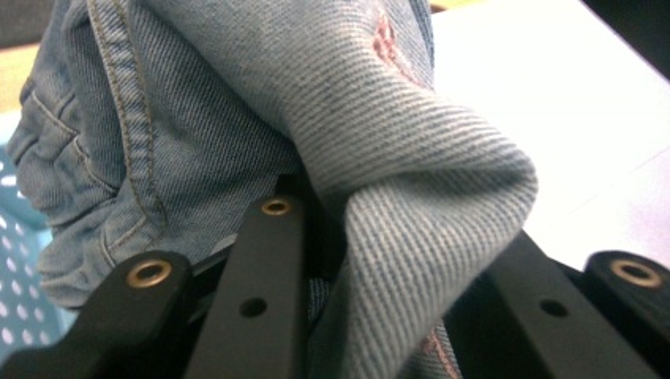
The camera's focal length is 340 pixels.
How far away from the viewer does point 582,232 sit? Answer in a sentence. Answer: Its depth is about 34.3cm.
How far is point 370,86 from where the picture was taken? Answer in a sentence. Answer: The depth is 6.7cm.
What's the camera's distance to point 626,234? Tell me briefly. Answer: Roughly 35.4cm.
